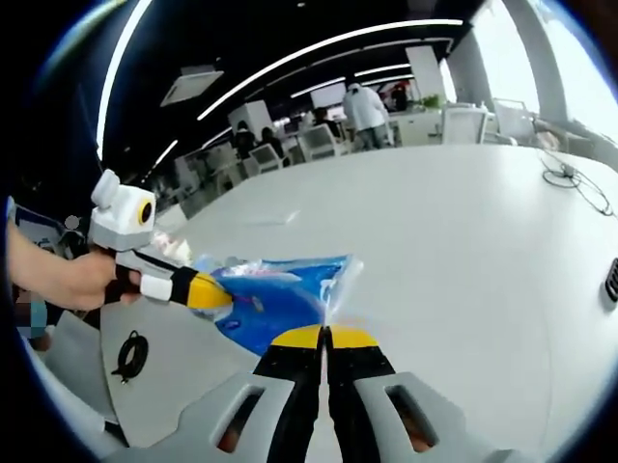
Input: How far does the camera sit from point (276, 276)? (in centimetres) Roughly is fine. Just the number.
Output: 16
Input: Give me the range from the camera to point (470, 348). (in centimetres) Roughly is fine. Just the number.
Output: 13
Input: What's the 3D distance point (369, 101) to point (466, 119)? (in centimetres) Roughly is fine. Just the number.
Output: 156
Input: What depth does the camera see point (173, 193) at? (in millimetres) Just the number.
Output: 4186
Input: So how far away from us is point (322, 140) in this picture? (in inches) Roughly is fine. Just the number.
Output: 97
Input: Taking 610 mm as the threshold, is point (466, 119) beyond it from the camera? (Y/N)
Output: Y
